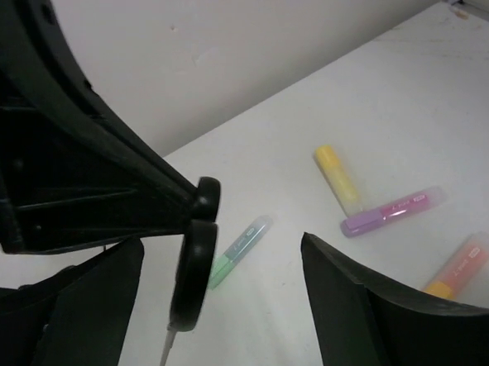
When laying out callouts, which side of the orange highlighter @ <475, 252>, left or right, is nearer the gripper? Left
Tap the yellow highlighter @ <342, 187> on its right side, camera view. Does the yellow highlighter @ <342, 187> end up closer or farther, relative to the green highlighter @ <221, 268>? Closer
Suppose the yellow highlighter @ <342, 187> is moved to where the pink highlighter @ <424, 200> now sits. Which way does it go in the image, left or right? Right
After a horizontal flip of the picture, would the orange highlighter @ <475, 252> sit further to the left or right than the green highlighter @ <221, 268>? Left
